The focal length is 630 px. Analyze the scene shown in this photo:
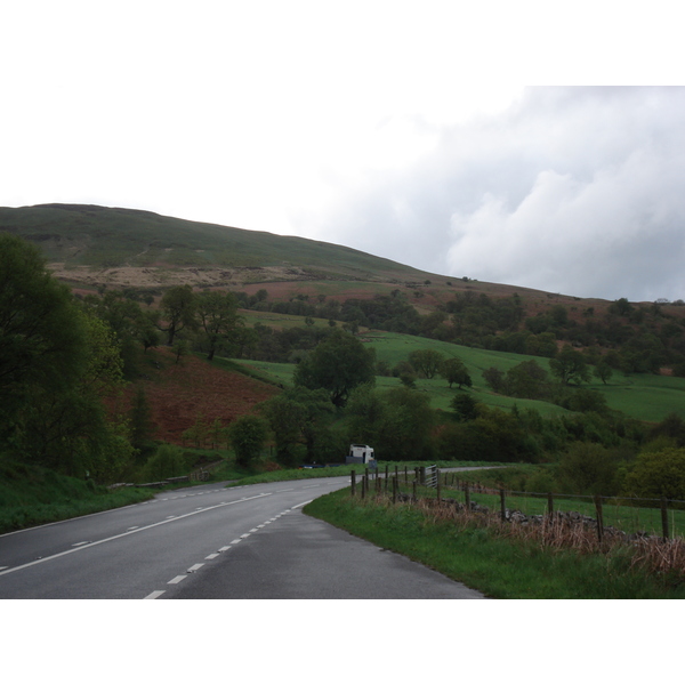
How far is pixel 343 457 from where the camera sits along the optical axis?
2936 inches

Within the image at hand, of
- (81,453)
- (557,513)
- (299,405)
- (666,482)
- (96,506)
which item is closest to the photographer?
(557,513)

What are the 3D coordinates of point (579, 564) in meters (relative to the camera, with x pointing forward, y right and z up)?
(9.50, 3.60, -3.37)

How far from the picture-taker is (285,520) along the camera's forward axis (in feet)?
72.6

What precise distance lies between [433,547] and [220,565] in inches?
172

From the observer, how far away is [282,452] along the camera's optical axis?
2793 inches

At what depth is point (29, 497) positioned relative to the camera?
956 inches

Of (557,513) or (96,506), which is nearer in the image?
(557,513)

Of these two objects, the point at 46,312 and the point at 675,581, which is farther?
the point at 46,312

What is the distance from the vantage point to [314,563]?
11.6 meters

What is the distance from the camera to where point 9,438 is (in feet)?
91.6

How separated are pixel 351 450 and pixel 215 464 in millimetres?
18226

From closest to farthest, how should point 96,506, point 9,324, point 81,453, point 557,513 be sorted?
point 557,513, point 9,324, point 96,506, point 81,453

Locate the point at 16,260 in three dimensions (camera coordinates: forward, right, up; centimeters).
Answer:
(2275, -1186, 297)

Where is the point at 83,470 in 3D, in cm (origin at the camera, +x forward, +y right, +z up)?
(3831, -1584, -787)

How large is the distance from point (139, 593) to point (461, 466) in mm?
69518

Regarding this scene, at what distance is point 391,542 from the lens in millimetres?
14391

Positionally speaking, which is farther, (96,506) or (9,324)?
(96,506)

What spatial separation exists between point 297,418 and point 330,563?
5756 cm

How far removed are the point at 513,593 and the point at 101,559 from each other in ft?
26.1

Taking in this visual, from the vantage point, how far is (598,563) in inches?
358

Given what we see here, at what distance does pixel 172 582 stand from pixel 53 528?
12.4 meters

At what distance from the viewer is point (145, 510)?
87.8 ft
